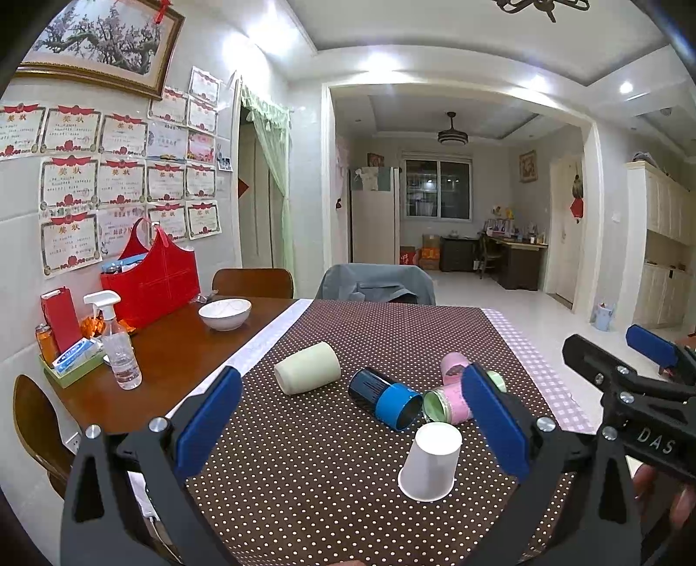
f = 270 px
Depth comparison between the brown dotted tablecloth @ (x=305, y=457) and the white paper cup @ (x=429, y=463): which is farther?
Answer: The farther one is the brown dotted tablecloth.
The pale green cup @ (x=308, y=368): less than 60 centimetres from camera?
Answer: Yes.
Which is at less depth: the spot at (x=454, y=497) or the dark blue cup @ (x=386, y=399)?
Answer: The spot at (x=454, y=497) is in front.
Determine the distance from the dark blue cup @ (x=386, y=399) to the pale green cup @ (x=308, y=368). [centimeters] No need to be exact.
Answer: Roughly 15 centimetres.
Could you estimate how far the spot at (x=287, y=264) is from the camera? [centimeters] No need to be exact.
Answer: Estimated at 254 centimetres.
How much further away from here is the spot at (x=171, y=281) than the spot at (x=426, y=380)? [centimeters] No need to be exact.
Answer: Something like 36 centimetres.
